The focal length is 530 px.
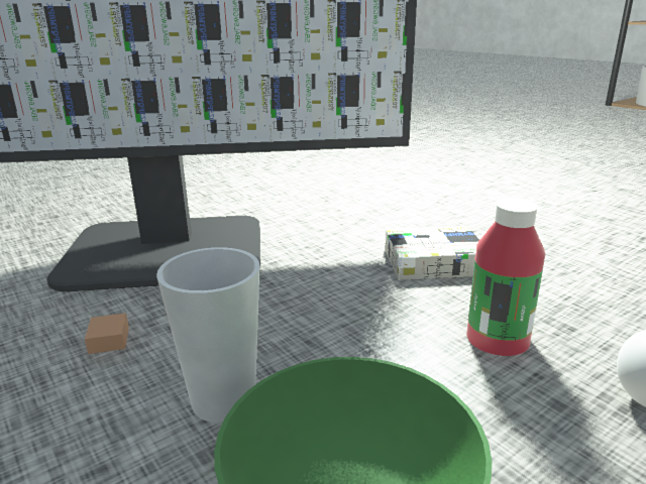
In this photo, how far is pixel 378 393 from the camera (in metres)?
0.352

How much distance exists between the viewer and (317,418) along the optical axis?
1.140 ft

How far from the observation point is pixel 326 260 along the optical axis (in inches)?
23.50

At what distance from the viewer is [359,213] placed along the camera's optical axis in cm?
73.1

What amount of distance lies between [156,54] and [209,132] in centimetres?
9.1

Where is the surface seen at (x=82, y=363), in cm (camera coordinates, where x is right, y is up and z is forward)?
(-19.4, -9.8, 43.0)

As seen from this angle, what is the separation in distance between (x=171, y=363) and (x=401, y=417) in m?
0.193

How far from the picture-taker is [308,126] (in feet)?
1.895

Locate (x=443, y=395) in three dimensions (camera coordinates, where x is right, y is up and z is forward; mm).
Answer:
(74, -94, 327)

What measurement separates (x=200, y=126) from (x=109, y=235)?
7.49 inches

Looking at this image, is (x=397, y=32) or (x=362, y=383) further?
(x=397, y=32)

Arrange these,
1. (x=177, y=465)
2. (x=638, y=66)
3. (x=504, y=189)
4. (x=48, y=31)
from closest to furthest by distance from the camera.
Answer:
(x=177, y=465) → (x=48, y=31) → (x=504, y=189) → (x=638, y=66)

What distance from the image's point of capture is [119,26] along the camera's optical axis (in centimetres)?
51.8

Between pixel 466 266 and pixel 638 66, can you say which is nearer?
pixel 466 266

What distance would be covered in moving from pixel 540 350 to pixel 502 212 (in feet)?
0.412

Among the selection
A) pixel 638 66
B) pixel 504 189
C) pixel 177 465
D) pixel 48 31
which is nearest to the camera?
pixel 177 465

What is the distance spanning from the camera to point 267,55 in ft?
1.785

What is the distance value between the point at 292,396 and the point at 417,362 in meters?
0.124

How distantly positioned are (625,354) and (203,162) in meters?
0.779

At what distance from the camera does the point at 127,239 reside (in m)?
0.634

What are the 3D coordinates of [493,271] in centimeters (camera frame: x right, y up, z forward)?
(13.0, -2.3, 40.9)

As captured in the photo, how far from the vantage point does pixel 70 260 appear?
1.911ft

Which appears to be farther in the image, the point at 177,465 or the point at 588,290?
the point at 588,290
